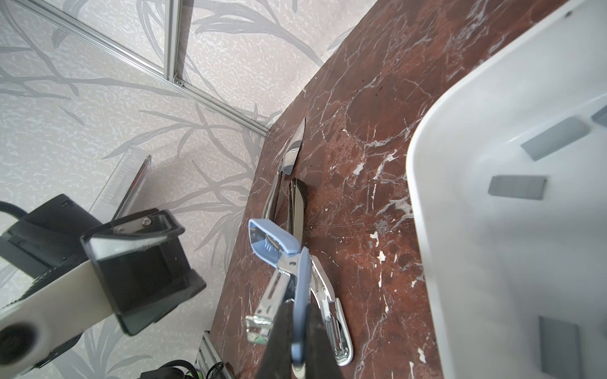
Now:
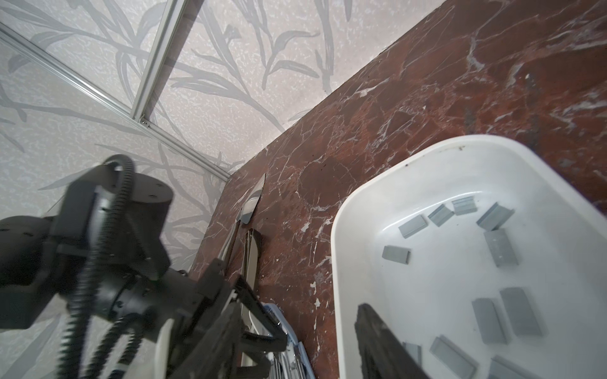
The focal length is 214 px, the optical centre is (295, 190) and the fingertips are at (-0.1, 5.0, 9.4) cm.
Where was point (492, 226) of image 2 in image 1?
out of view
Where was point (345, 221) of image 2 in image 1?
[427, 146]
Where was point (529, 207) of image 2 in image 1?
out of view
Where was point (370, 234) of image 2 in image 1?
[467, 162]
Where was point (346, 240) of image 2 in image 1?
[431, 172]
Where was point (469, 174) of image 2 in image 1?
out of view
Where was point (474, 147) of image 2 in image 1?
out of view
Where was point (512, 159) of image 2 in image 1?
out of view
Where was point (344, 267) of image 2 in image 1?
[432, 208]
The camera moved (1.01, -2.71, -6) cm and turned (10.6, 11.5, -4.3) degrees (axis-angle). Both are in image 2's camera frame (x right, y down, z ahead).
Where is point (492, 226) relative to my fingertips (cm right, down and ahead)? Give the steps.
Same point in image 1: out of view, so can't triangulate
Depth by eye ≈ 18.3 cm
Right of the camera ≈ 16.9 cm
Down from the camera ≈ 2.8 cm
Offset = (right, down, depth) - fingertips = (16.9, 2.8, 18.3) - (-0.1, 5.0, 9.4) = (17.0, -2.2, 8.9) cm
Would closing now pinch that exact spot? no
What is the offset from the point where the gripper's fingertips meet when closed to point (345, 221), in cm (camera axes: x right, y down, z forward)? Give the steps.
Same point in image 1: (427, 146)
Lens distortion: small
With the camera's turn undone = (427, 146) rotated by (-10.6, -11.5, 4.3) degrees = (373, 196)
Parallax in x = 373 - 345 = 28 px
Pixels from centre = 373 - 295 = 78 px
Depth = (focal length * move right - pixels from centre * move ahead) / parallax = (214 * 1.01 - 78 * (-6)) / 28 = (216.14 - (-468)) / 28 = 684.14 / 28 = 24.4 cm
Right of the camera ≈ 5.7 cm
Down from the camera ≈ 3.3 cm
Offset = (right, down, depth) - fingertips = (5.7, 3.3, 24.4) - (-0.1, 5.0, 9.4) = (5.8, -1.7, 15.0) cm
Would closing now pinch that exact spot? no
